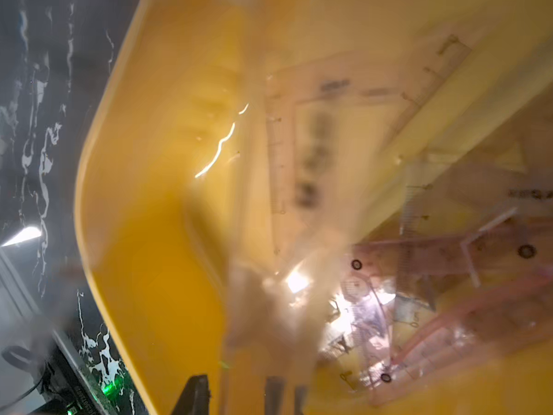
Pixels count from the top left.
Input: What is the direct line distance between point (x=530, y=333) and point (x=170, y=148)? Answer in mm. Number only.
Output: 152
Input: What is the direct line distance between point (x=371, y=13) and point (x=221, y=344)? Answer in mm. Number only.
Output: 147
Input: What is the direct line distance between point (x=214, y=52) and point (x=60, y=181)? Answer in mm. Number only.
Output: 222
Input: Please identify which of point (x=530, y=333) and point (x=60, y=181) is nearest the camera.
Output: point (x=530, y=333)
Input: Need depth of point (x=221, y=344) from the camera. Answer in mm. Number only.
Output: 148
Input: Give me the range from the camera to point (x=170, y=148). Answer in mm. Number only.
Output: 144
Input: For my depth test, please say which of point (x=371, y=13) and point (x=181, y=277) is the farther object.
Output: point (x=181, y=277)
